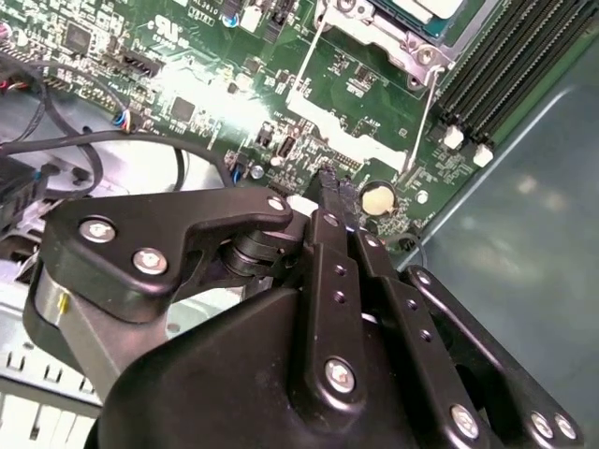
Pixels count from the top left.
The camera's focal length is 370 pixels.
Could you estimate how far the cpu cover @ <380, 33> is from the camera?
17.4 centimetres.
Which is nearer to the camera, would you say: the spot at pixel <116, 333> or the spot at pixel <509, 268>?
The spot at pixel <116, 333>.
Would the spot at pixel <521, 210> be farther from the viewpoint than the spot at pixel <106, 343>? (yes/no)
Yes.
Judging from the image, how far is the cpu cover @ <380, 33> from the spot at pixel <509, 268>?
12.5 centimetres.
Find the real distance, not the image one, between the spot at pixel <521, 210> and the spot at pixel <455, 416>.
14.4 centimetres.
How far is the spot at pixel <547, 204> from where the picture was taken?
16.6 centimetres.
What's the range from the camera to the spot at pixel <453, 35>?
17.6 centimetres.
